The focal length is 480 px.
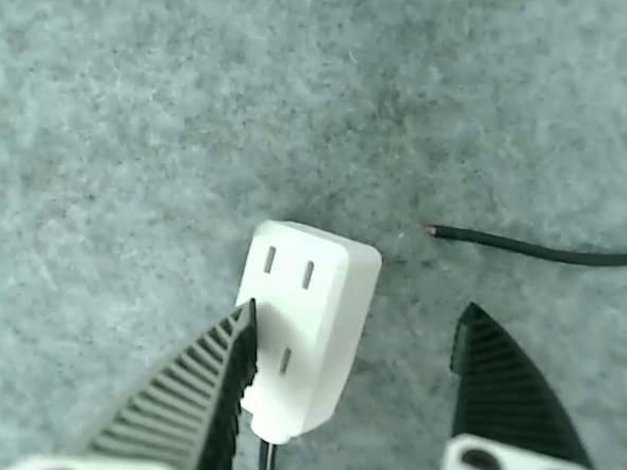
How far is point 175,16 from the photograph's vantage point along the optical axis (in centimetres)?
13.1

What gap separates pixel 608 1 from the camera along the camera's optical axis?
134 millimetres

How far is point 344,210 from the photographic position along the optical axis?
138 millimetres

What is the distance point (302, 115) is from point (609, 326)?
0.110 m

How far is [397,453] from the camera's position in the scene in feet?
0.479

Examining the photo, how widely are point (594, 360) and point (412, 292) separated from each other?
5.9cm

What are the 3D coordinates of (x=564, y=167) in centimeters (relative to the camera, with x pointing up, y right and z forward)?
(1.9, 7.2, 13.9)

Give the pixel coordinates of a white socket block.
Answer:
(312, 317)

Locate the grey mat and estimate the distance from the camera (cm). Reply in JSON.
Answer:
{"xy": [134, 109], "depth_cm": 13.3}

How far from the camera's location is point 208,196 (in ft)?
0.446

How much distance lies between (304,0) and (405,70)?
0.033m

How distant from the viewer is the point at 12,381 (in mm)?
140

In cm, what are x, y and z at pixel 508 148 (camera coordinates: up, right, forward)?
(2.4, 5.5, 13.7)

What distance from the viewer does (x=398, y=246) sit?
0.139 m

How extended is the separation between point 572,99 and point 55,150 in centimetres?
14.5

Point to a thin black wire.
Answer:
(538, 250)

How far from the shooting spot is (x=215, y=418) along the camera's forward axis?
3.33 inches
